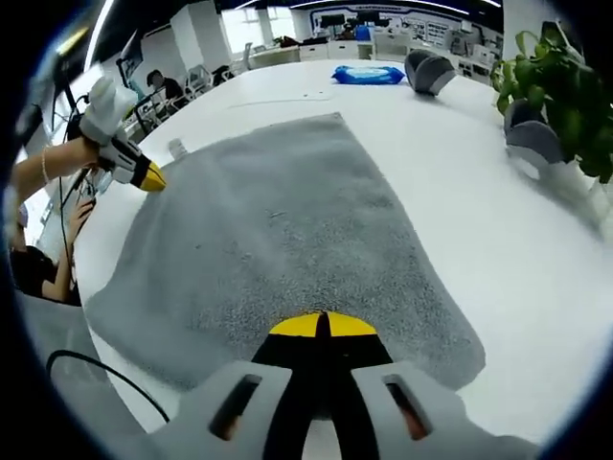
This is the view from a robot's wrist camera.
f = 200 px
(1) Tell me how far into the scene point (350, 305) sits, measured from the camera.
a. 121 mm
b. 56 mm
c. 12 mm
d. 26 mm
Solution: a
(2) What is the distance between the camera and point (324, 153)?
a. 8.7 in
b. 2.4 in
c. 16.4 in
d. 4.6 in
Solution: a
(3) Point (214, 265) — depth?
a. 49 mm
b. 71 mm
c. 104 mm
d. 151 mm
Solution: d
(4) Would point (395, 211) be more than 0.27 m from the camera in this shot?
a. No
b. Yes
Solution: a
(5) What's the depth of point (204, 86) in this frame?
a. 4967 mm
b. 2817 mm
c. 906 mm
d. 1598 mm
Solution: b
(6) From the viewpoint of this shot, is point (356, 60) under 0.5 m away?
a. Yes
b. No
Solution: b
